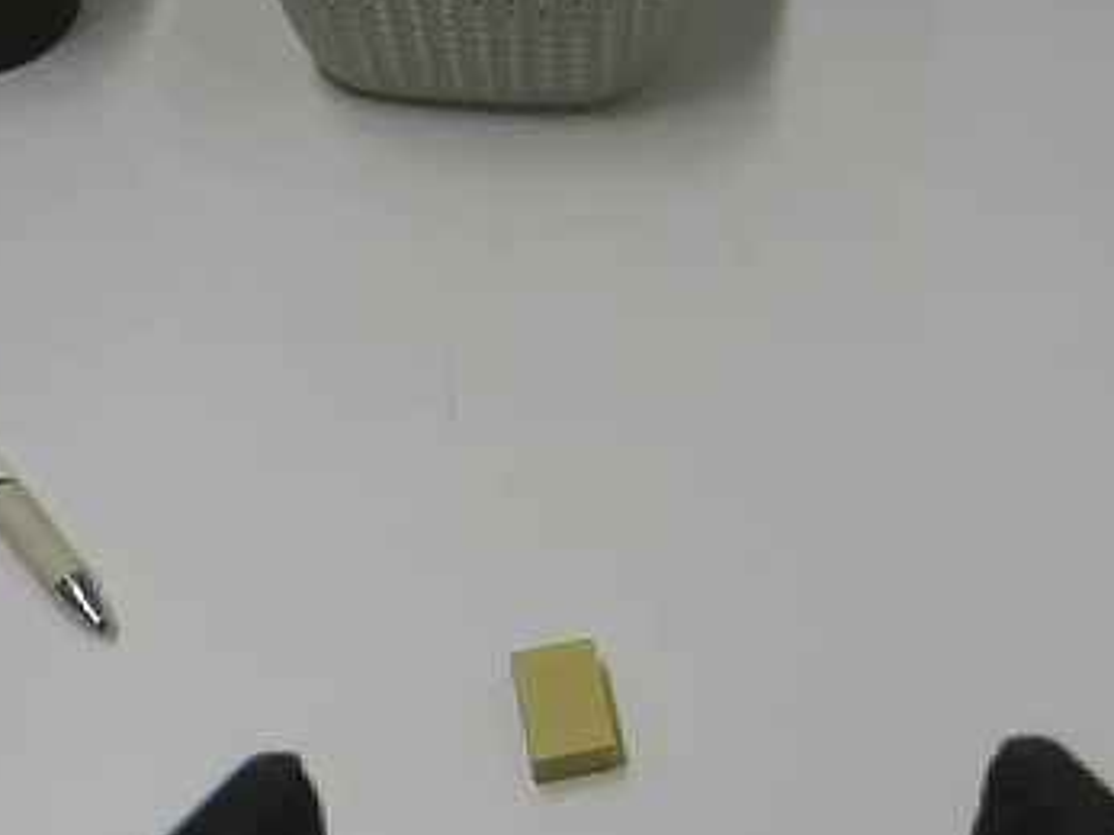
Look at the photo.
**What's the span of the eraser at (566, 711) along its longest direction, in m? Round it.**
I'd guess 0.03 m.

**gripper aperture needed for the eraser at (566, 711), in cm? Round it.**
It's about 2 cm across.

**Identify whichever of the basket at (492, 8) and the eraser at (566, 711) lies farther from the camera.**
The basket.

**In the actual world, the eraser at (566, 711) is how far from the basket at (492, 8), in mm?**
Looks like 236 mm.

